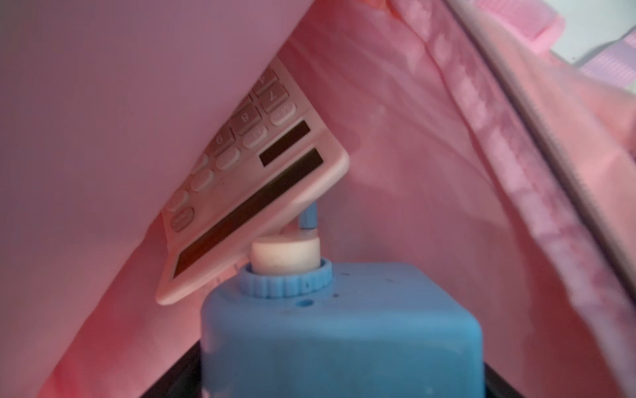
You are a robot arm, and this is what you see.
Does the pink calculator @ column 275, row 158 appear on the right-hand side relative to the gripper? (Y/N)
N
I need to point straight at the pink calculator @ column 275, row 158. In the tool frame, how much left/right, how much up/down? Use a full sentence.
Aligning the claw with the pink calculator @ column 275, row 158 in the gripper's frame takes 0.020 meters left and 0.061 meters up.
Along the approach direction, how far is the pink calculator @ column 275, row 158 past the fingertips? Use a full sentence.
Only counting the approach direction, the pink calculator @ column 275, row 158 is forward of the fingertip plane by 0.039 meters.
